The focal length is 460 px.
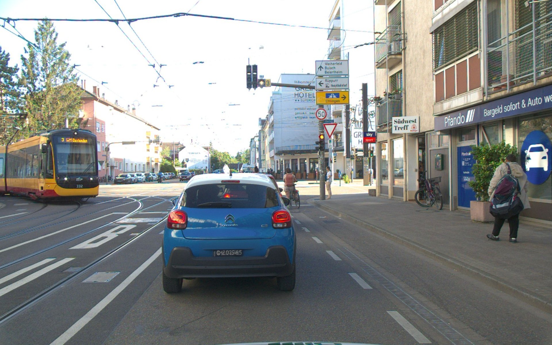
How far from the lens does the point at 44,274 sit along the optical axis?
6.98m

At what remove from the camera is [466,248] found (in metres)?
8.28

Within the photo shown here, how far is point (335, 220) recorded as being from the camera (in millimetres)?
14673

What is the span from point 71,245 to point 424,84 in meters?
13.0

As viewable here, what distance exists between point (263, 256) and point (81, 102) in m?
58.8

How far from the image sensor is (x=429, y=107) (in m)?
16.7

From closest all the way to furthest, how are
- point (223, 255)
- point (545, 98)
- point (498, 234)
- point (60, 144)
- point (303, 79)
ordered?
1. point (223, 255)
2. point (498, 234)
3. point (545, 98)
4. point (60, 144)
5. point (303, 79)

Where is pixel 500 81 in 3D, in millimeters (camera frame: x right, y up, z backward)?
(5391, 2061, -11377)

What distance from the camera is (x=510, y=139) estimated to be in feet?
38.4

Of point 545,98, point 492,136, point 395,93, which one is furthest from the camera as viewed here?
point 395,93

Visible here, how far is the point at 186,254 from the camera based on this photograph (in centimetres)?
544

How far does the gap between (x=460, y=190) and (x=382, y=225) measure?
167 inches

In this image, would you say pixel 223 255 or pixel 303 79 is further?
pixel 303 79

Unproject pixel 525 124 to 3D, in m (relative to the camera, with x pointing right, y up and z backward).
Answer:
(6.07, 1.07, -11.50)

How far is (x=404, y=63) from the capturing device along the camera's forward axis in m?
19.0

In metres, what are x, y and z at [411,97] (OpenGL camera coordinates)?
(5.21, 2.75, -18.48)

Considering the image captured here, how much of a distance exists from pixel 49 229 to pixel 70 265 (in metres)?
5.57

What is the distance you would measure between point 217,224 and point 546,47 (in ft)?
25.8

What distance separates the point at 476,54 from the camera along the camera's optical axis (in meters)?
12.2

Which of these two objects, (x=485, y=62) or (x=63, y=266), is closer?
(x=63, y=266)

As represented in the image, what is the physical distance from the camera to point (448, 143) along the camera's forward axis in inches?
605

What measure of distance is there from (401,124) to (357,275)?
11838 mm

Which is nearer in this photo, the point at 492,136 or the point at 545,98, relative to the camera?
the point at 545,98
